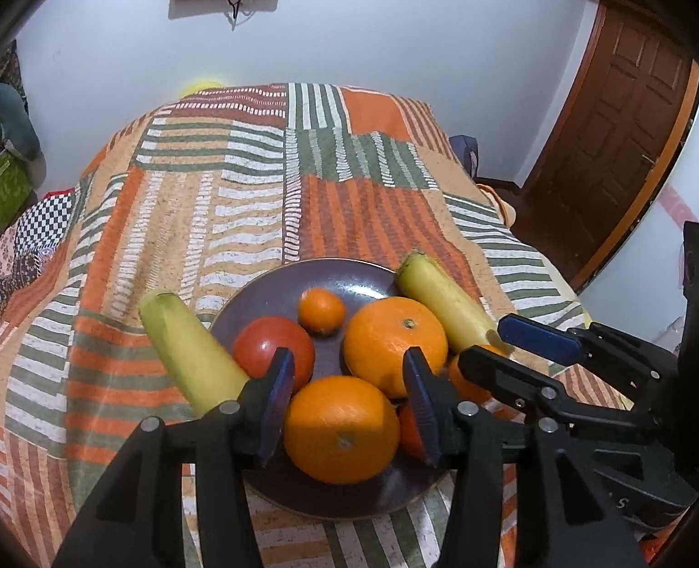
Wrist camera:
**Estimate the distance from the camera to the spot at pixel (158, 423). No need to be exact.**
6 centimeters

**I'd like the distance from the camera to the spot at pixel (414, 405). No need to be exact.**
10 centimeters

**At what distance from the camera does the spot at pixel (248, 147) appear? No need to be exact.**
31 centimeters

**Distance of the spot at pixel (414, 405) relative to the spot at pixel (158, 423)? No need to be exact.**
9 centimeters

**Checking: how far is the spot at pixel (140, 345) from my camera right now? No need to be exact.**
17 centimeters

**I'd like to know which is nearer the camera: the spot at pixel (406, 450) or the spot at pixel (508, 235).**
the spot at pixel (406, 450)

